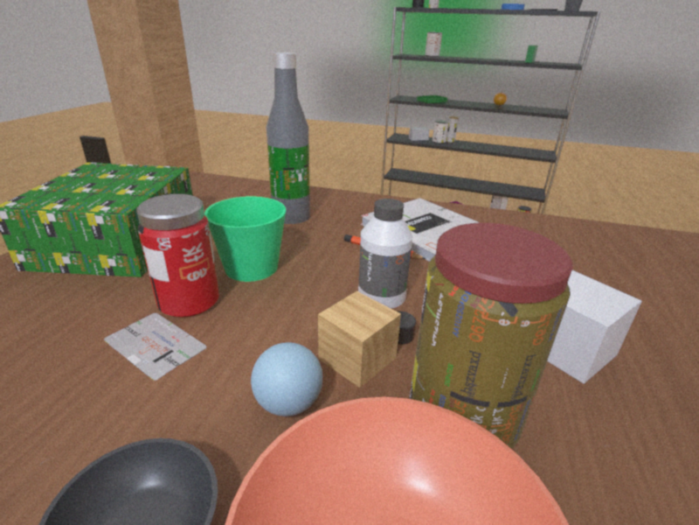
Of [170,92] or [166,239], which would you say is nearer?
[166,239]

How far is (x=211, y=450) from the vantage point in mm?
298

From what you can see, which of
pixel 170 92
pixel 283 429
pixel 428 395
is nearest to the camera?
pixel 428 395

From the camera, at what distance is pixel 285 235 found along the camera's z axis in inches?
23.60

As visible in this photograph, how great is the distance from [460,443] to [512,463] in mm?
33

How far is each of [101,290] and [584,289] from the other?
501 millimetres

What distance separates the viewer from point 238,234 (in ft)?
1.47

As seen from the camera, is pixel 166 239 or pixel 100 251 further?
pixel 100 251

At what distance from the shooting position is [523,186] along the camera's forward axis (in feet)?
7.73

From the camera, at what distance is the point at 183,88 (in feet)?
7.91

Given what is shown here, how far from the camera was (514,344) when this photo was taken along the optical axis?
24.0cm

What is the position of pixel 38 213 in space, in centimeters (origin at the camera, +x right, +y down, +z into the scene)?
(-34.1, -5.4, 45.6)

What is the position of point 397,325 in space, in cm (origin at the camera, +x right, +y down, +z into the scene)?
(4.2, 5.5, 36.4)

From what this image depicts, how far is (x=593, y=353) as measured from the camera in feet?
1.15

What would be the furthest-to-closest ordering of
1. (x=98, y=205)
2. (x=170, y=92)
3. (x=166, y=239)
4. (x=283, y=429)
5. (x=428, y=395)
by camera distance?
(x=170, y=92), (x=98, y=205), (x=166, y=239), (x=283, y=429), (x=428, y=395)

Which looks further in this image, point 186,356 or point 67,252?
point 67,252

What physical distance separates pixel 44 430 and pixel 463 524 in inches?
11.86

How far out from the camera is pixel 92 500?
0.826ft

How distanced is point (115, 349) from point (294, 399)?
0.20 metres

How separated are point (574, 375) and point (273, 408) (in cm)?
26.3

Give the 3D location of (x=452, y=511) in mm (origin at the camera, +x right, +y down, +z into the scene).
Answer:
(63, 153, 256)

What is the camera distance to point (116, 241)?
1.540 feet

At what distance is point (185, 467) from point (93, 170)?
47.7cm
